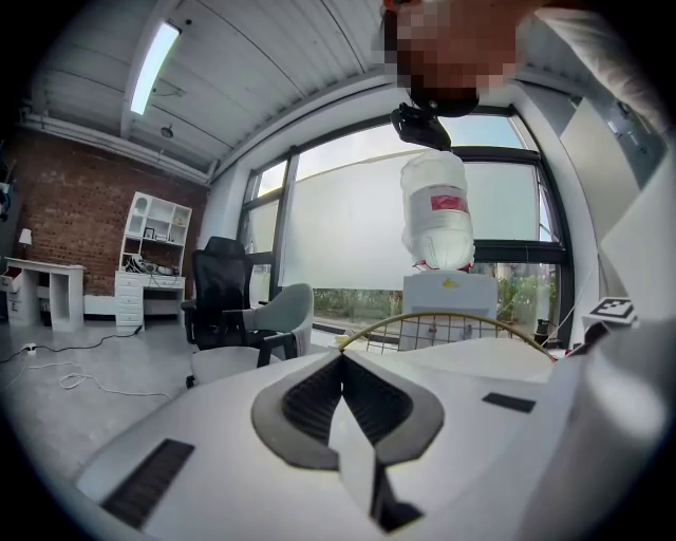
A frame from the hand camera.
Tell me the distance between the camera and the point at (305, 273). (Unit: feet) Leave out the unit.
5.1
Of the point at (374, 254) and the point at (311, 156), which lies nearer to the camera?
point at (374, 254)
I want to know how far the point at (305, 273) is from the point at (251, 172). (Unit: feet) Leave out the unit.
6.7
